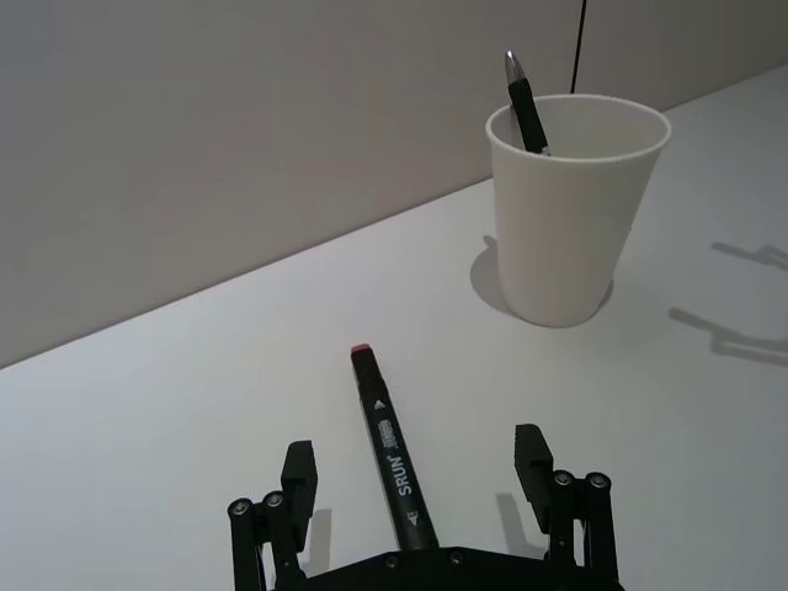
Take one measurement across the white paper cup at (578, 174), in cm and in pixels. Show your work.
Actual size ≈ 12.7 cm
Edge pixels: (578, 95), (578, 321)
Size in pixels = 321 - 95 = 226 px
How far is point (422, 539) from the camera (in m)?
0.180
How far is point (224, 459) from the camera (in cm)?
22.9
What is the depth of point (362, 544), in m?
0.204
